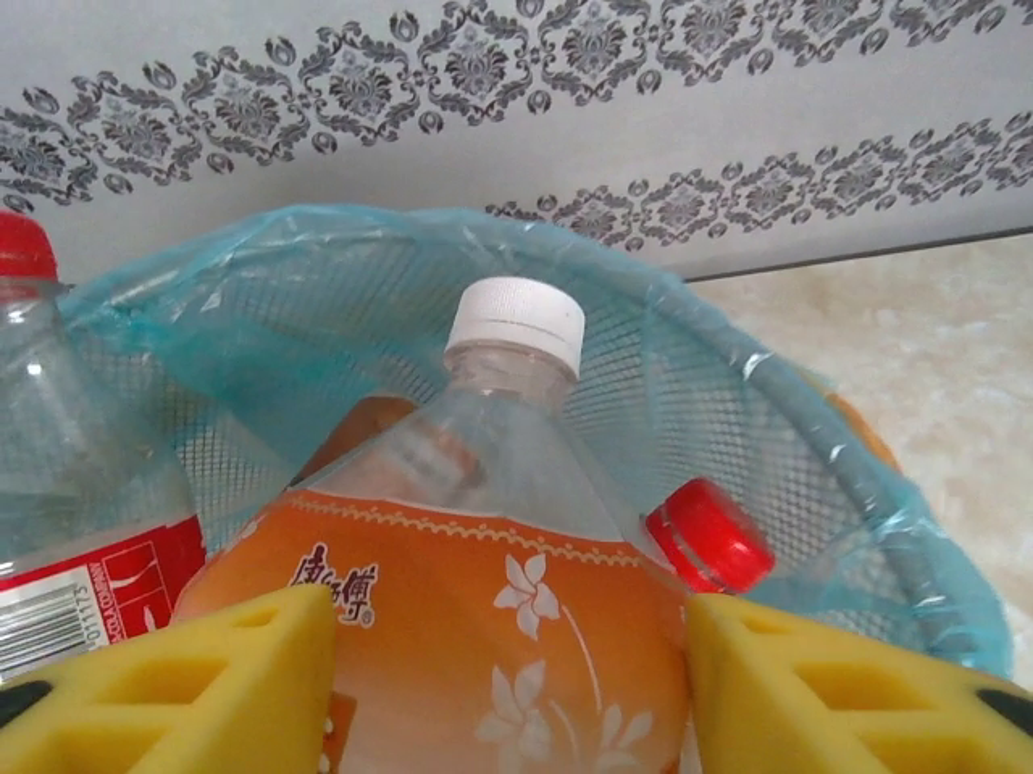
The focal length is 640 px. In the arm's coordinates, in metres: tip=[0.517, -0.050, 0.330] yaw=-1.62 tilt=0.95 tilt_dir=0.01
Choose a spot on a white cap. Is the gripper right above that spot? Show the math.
White cap: at (517, 320)
Going straight down, the gripper lands at: (511, 623)
Gap right in the image ≈ 0.001 m
Gap up in the image ≈ 0.058 m
Image right, in the arm's axes = (cos(yaw), sin(yaw)) = (cos(-1.62), sin(-1.62)) = (-0.049, -0.999)
Image up, in the arm's axes = (-sin(yaw), cos(yaw)) = (0.999, -0.049)
Move = gap right · image right + gap up · image up = 0.001 · (-0.049, -0.999) + 0.058 · (0.999, -0.049) = (0.058, -0.004) m
Goal = tip + move = (0.517, -0.050) + (0.058, -0.004) = (0.575, -0.054) m
Distance to move = √(0.058² + (-0.004)²) = 0.058 m
Lined up (within 0.02 m)? 0.058 ≥ 0.02, so no
